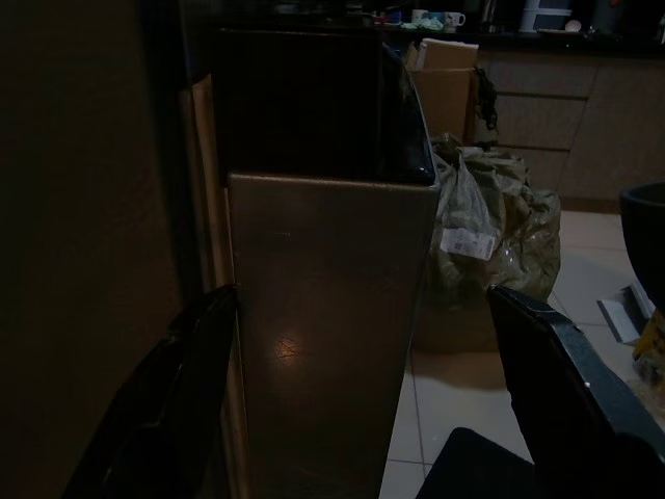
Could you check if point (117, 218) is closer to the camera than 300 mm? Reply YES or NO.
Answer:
YES
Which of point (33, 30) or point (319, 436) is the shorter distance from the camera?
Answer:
Point (33, 30), it seems.
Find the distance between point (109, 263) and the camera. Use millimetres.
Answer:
About 123 mm.
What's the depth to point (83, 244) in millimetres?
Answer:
About 120 mm from the camera.
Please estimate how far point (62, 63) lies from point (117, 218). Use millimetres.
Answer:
39 mm or so.
